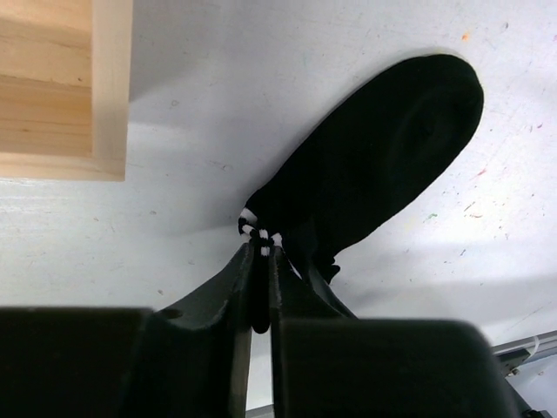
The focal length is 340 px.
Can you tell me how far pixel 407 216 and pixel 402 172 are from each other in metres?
0.047

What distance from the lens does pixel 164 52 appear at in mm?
110

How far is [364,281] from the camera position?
0.237 m

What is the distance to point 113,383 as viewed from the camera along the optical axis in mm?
30

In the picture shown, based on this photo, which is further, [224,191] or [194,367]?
[224,191]

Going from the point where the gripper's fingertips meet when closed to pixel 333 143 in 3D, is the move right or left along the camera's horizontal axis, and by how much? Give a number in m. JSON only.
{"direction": "right", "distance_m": 0.031}

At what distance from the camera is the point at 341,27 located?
12.5 cm

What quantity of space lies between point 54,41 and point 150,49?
0.026m

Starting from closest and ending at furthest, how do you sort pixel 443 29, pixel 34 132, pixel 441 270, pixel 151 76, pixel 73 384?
pixel 73 384 → pixel 34 132 → pixel 151 76 → pixel 443 29 → pixel 441 270

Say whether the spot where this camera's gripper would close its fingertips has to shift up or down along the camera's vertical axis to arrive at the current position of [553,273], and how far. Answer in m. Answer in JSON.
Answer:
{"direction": "down", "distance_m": 0.048}

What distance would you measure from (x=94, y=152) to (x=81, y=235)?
0.268ft

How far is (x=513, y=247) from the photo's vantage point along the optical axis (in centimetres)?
28.9

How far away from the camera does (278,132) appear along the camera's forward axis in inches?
5.62

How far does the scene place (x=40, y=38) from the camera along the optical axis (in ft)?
0.310

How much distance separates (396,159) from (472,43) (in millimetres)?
59

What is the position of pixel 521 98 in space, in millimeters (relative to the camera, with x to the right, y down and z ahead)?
(132, -61, 182)

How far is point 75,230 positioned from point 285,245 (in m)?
0.092

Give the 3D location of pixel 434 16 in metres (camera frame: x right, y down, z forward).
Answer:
(0.063, -0.078, 0.136)

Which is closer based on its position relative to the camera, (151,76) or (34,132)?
(34,132)

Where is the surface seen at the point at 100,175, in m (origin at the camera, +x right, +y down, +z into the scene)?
(-0.040, -0.008, 0.076)

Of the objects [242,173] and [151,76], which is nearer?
[151,76]

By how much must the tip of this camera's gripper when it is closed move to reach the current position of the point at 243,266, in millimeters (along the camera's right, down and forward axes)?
(-5, 0, -37)

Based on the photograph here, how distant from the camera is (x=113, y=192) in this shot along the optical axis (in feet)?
0.437

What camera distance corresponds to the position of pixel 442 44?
145 millimetres

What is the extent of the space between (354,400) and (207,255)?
0.147m

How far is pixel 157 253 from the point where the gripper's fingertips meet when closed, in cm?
5.1

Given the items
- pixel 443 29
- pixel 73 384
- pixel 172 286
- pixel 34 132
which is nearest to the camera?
pixel 73 384
